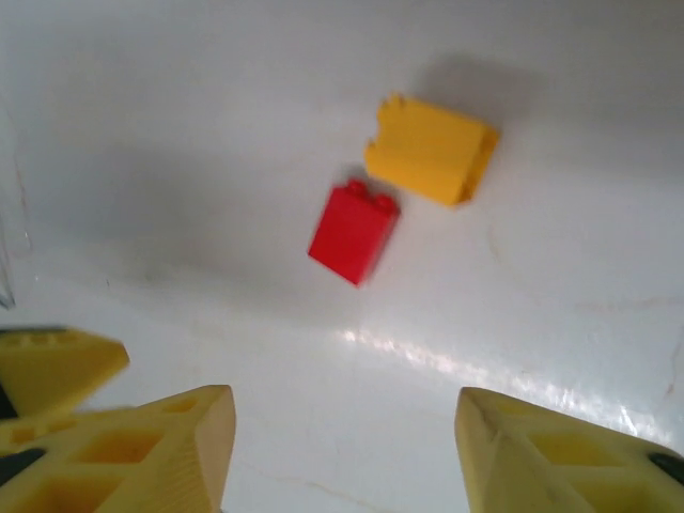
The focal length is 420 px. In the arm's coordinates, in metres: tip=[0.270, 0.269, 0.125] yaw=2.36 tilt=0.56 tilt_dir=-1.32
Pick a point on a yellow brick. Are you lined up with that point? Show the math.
Yellow brick: pixel (429, 150)
Where the gripper would land: (462, 290)
Offset right in the image ≈ -0.008 m
Offset up in the image ≈ 0.061 m
Image right, in the arm's axes = (cos(yaw), sin(yaw)) = (cos(2.36), sin(2.36)) = (-0.710, 0.704)
Image up, in the arm's axes = (-sin(yaw), cos(yaw)) = (-0.704, -0.710)
Move = offset right × image right + offset up × image up = -0.008 × (-0.710, 0.704) + 0.061 × (-0.704, -0.710) = (-0.037, -0.049) m
Target = tip + move = (0.270, 0.269) + (-0.037, -0.049) = (0.233, 0.220) m
Distance to move = √((-0.037)² + (-0.049)²) = 0.061 m
Lined up (within 0.02 m)? 0.061 ≥ 0.02, so no
